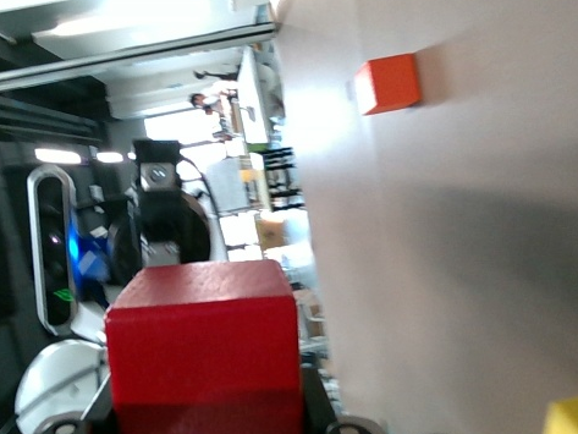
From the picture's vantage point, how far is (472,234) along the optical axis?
17.59 inches

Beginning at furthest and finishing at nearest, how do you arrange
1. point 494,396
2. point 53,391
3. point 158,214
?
1. point 53,391
2. point 494,396
3. point 158,214

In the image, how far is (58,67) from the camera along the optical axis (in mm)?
1277

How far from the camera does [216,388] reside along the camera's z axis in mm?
121

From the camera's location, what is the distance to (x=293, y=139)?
1.38 meters

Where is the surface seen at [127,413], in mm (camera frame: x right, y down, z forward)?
(-42, 52, 121)

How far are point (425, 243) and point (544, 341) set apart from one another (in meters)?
0.20

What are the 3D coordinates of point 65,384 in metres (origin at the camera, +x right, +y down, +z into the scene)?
(-0.247, 0.186, 0.503)

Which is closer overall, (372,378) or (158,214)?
(158,214)

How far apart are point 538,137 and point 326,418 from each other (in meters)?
0.28

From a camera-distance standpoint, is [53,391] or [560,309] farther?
[53,391]

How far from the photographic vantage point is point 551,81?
0.31m

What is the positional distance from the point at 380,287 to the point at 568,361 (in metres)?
0.44

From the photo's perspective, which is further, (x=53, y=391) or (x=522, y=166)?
(x=53, y=391)

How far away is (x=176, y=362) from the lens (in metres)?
0.12

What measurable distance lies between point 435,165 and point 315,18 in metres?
0.49

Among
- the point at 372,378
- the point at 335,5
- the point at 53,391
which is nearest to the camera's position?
the point at 53,391

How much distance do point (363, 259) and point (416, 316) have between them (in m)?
0.23

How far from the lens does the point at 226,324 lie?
120mm

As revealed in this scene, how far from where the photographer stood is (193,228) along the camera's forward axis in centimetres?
30.8

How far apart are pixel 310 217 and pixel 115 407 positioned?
1225 mm

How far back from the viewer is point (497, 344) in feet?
1.43

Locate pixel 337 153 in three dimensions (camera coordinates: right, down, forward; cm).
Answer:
(9.0, -11.8, 89.3)
